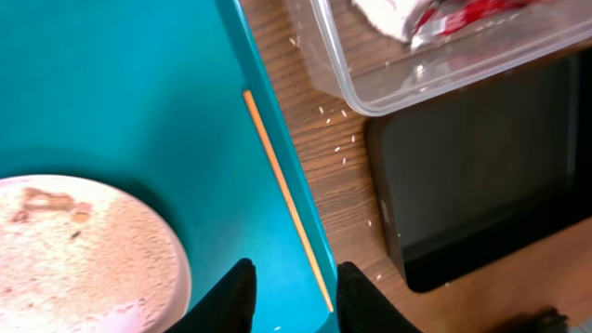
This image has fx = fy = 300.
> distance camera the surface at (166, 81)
227 millimeters
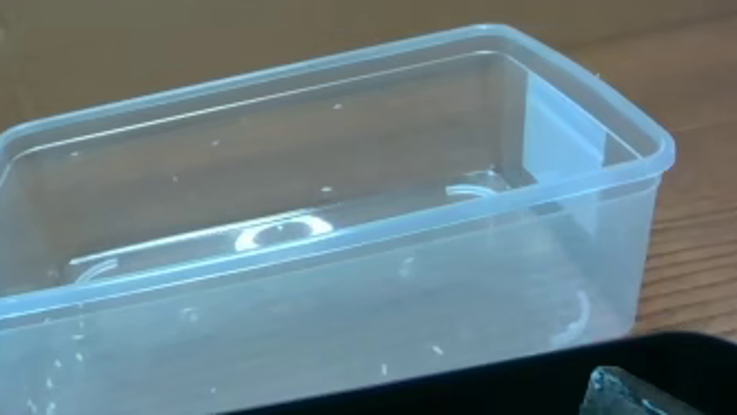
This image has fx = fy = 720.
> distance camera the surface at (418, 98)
451 millimeters
